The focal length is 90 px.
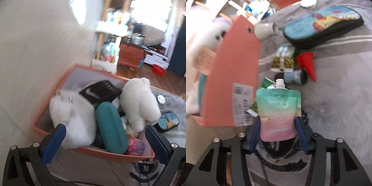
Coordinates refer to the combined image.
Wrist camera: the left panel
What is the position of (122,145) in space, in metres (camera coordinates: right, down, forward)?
(0.084, 0.153, 0.238)

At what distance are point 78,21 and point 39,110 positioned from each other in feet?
1.26

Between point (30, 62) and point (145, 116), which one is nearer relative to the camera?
point (30, 62)

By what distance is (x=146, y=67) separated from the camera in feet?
6.93

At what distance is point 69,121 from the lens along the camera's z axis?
0.18 m

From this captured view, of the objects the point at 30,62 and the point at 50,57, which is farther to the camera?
the point at 50,57

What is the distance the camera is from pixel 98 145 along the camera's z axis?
26.8cm

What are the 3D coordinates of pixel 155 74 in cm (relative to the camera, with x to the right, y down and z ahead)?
(154.2, -49.2, 195.7)

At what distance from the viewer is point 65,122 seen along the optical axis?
0.17 meters

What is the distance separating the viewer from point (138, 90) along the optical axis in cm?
32.5

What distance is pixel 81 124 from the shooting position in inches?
8.50

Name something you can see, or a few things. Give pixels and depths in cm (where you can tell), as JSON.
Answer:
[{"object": "orange box", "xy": [104, 155]}, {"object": "white swoosh", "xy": [93, 94], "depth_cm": 36.3}, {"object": "white knitted hat", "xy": [73, 117], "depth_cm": 20.1}, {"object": "picture-printed pencil case", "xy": [168, 120], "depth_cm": 41.1}, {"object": "small round white lid", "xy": [161, 99], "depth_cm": 54.9}, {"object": "white plush bear", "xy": [138, 103], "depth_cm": 30.8}]

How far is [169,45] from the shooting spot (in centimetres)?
197.5

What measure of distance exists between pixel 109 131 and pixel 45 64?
274 millimetres

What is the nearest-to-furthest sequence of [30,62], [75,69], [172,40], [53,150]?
[53,150] → [30,62] → [75,69] → [172,40]

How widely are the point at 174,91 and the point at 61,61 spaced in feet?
7.42

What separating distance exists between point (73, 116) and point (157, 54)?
2.81 meters

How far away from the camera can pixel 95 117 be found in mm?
304
